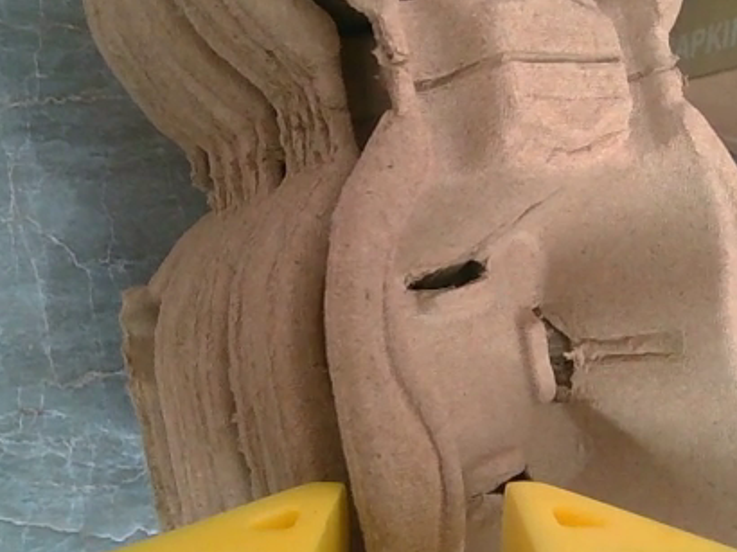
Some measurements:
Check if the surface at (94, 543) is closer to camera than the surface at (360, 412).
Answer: no
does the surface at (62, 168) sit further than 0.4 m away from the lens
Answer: no
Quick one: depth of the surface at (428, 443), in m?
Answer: 0.086 m.
